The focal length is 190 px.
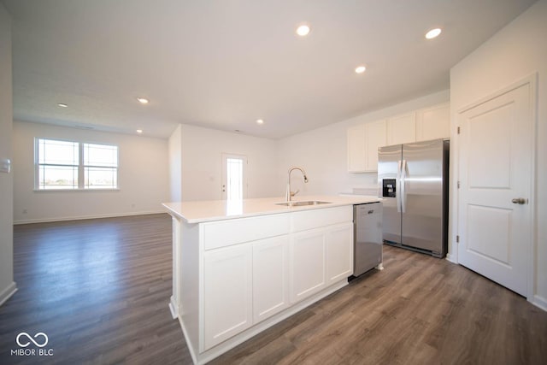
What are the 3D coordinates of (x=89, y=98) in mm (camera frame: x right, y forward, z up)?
(-3467, 3529, 1576)

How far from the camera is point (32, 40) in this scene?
6.84 feet

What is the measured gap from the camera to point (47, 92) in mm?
3320

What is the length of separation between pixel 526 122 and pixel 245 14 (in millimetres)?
2846

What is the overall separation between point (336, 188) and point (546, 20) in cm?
371

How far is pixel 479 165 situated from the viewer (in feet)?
7.34

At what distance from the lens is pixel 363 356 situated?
1.21m

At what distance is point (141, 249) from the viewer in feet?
10.4

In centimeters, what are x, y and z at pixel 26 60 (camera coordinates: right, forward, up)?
(-320, 243, 158)

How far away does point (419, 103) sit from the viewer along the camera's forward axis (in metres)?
3.45

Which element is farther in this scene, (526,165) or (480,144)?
(480,144)

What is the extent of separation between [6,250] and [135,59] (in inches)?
96.6

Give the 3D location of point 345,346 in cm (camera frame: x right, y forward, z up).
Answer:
(50, 129, -113)

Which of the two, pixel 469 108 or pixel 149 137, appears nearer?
pixel 469 108

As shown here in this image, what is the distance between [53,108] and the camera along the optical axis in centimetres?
402

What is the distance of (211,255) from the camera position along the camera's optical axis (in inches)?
46.2

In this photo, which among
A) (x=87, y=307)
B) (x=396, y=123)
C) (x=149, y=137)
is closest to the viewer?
(x=87, y=307)

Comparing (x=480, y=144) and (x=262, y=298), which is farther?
(x=480, y=144)

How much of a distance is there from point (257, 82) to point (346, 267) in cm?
284

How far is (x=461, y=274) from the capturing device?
7.41 ft

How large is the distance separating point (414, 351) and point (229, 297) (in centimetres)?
127

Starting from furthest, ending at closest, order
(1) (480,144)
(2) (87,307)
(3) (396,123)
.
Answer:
(3) (396,123) → (1) (480,144) → (2) (87,307)

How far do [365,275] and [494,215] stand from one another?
155cm
